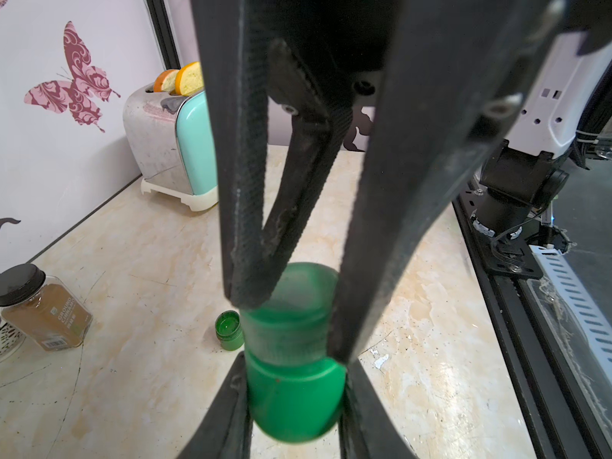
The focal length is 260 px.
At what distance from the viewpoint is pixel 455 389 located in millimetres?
288

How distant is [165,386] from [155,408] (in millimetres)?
20

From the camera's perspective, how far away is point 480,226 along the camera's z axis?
44.5cm

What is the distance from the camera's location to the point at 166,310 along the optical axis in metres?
0.347

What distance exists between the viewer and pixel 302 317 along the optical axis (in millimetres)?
68

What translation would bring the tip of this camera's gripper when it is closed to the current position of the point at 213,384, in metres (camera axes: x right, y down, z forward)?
(-0.098, 0.113, 0.188)

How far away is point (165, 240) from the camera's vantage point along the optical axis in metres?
0.446

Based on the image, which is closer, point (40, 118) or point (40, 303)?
point (40, 303)

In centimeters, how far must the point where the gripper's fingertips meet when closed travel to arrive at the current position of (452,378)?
27.7

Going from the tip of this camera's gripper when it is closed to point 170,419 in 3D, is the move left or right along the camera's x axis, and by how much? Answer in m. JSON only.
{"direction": "left", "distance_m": 0.134}

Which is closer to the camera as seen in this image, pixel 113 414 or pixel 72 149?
pixel 113 414

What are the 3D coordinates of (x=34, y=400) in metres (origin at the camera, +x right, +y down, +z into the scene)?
(-0.297, 0.174, 0.269)

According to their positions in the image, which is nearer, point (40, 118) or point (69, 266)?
point (69, 266)

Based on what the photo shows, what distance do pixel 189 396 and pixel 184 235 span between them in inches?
10.20

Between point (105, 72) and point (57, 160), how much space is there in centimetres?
21.7

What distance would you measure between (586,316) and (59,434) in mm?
614

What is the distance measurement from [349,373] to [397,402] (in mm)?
243

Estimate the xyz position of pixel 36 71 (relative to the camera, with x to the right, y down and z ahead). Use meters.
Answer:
(-0.477, -0.261, 0.415)

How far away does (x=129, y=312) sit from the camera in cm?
34.6

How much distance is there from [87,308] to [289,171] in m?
0.418

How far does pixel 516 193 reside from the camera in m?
0.372

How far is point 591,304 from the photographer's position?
1.193ft

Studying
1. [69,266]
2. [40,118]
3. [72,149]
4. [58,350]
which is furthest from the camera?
[72,149]

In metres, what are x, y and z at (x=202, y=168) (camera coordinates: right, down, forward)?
(-0.191, -0.106, 0.457)

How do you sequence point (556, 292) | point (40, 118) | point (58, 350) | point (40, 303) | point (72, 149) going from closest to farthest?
point (40, 303) → point (58, 350) → point (556, 292) → point (40, 118) → point (72, 149)

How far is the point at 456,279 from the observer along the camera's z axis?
0.390 meters

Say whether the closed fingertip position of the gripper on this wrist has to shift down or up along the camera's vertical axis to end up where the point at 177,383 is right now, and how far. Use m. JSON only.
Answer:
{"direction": "down", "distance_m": 0.113}
